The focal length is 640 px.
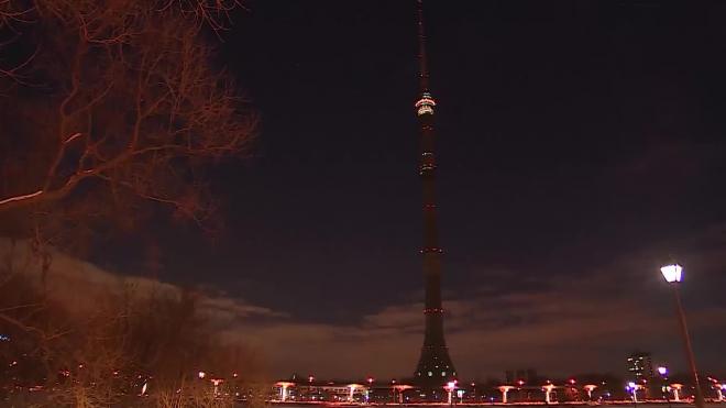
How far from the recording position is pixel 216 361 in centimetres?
5175

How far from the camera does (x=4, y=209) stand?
12.9 meters

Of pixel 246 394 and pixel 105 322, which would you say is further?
pixel 246 394

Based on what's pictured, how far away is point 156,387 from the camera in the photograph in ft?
118

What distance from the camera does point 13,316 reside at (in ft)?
75.0

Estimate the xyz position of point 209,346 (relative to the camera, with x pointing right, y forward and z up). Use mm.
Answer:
(-12368, 51500, -11526)

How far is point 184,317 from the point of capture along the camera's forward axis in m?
48.6

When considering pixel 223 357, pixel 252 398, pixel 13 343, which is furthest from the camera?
pixel 223 357

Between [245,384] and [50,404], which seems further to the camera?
[245,384]

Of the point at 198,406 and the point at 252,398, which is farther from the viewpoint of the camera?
the point at 252,398

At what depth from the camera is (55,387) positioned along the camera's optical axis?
23.7 metres

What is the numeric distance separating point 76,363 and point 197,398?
202 inches

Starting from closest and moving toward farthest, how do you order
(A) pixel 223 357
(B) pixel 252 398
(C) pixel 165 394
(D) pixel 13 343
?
(C) pixel 165 394
(D) pixel 13 343
(B) pixel 252 398
(A) pixel 223 357

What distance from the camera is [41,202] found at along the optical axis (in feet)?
45.3

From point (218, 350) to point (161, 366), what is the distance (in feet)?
35.8

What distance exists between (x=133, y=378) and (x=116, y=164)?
26.0 m

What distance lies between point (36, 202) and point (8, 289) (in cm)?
1464

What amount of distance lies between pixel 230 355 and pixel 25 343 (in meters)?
24.0

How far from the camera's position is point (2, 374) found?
101 ft

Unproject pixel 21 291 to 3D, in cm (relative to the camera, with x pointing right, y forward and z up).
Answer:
(-1209, 2261, -311)

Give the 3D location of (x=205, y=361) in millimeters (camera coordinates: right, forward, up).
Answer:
(-12499, 50594, -12455)

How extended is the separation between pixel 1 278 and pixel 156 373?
27604mm

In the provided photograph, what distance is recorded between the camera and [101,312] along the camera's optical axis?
19812 mm
